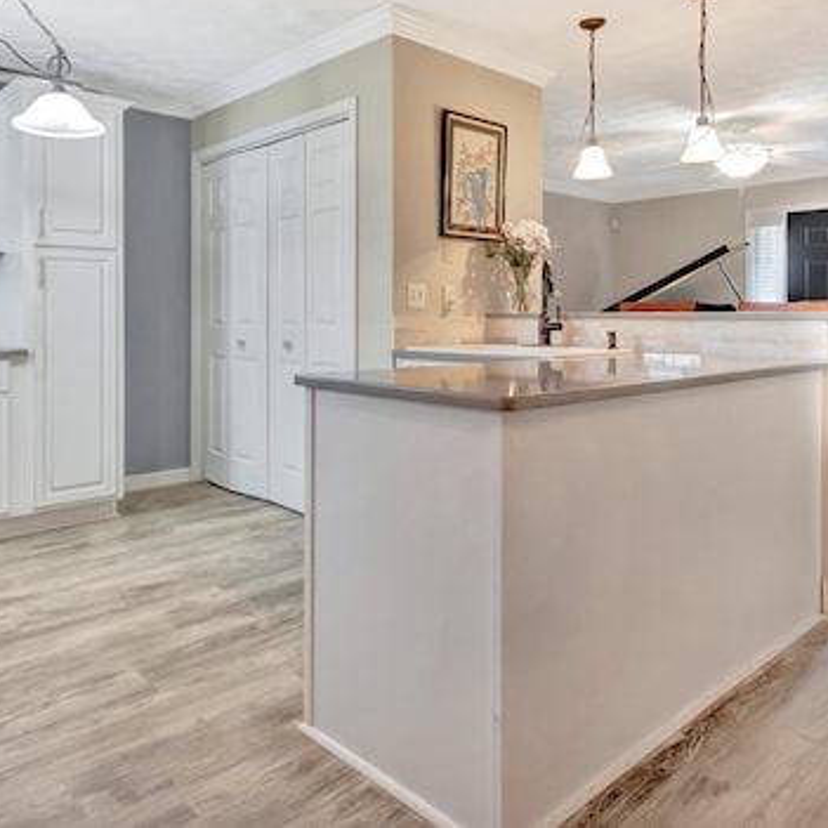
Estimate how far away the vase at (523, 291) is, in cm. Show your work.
Endpoints: (521, 265), (526, 312)
Actual size ≈ 24.3 cm
Size in the image = √((526 - 521)² + (312 - 265)²) = 47 px
Focal length ≈ 720 px
Distance = focal length × actual size / size in the image = 720 × 24.3 / 47 = 372.3 cm
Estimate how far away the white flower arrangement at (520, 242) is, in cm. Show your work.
Endpoints: (488, 247), (552, 247)
Actual size ≈ 31.6 cm
Size in the image = 552 - 488 = 64 px
Distance = focal length × actual size / size in the image = 720 × 31.6 / 64 = 355.5 cm
